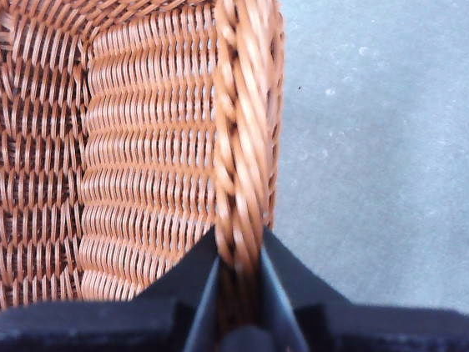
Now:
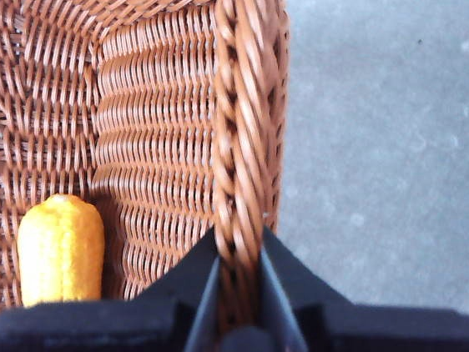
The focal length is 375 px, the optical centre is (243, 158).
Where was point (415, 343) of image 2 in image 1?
on the gripper
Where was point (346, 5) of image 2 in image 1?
hidden
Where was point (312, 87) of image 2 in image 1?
hidden
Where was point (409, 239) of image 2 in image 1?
[300, 220]
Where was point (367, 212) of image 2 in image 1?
hidden
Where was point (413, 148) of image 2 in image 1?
[299, 158]
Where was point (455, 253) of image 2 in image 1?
[329, 226]
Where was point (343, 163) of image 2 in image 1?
hidden
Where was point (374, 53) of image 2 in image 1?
hidden
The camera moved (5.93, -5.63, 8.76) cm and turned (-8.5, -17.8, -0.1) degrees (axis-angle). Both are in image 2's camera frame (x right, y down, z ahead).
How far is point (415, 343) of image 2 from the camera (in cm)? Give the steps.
Same point in image 1: it moves with the camera, so can't triangulate
Depth ~ 5.4 cm
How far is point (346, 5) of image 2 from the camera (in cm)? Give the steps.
Same point in image 1: hidden, so can't triangulate
Depth ~ 38.3 cm
